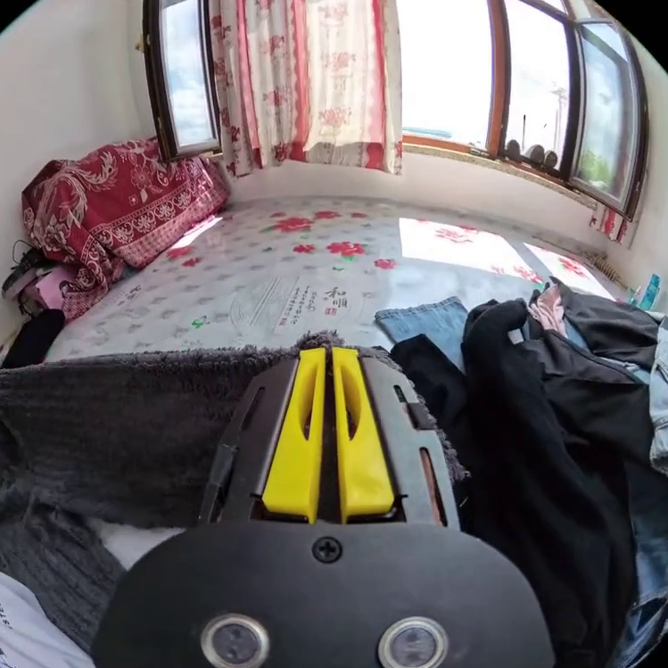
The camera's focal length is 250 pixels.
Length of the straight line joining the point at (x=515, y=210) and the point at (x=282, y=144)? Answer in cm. 162.4 cm
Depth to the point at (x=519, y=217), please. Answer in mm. 1452 mm
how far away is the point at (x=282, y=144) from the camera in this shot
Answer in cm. 130.1 cm
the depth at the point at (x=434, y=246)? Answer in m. 1.108 m
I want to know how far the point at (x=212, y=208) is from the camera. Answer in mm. 1477 mm
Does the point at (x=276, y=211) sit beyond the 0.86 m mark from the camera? yes
